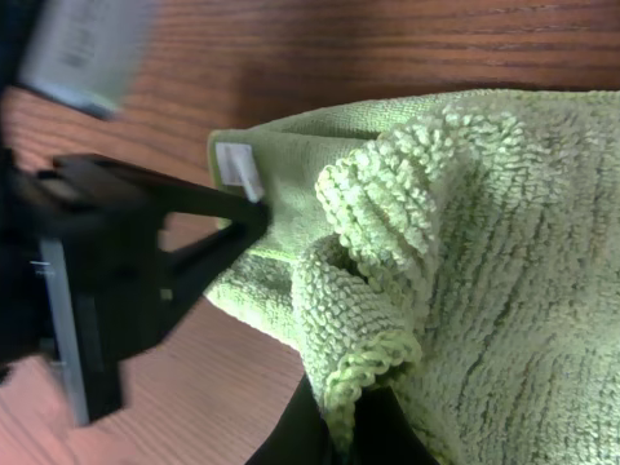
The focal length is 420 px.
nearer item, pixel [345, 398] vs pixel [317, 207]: Pixel [345, 398]
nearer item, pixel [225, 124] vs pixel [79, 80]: Pixel [79, 80]
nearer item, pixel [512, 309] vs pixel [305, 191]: Pixel [512, 309]
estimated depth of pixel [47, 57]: 0.113 metres
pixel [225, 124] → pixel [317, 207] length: 0.090 metres
